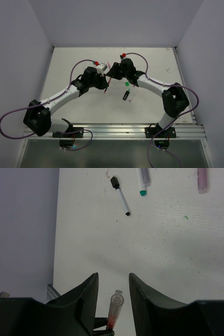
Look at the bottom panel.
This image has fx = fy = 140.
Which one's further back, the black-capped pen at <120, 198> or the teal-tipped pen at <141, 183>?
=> The black-capped pen is farther.
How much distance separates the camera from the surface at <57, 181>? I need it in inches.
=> Somewhere near 22.9 inches.
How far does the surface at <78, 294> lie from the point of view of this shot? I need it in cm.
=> About 8.7 centimetres.
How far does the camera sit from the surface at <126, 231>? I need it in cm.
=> That's 32.0 centimetres.
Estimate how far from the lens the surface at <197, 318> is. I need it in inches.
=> I'd say 1.3 inches.
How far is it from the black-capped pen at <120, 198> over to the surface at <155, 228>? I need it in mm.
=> Close to 114 millimetres.
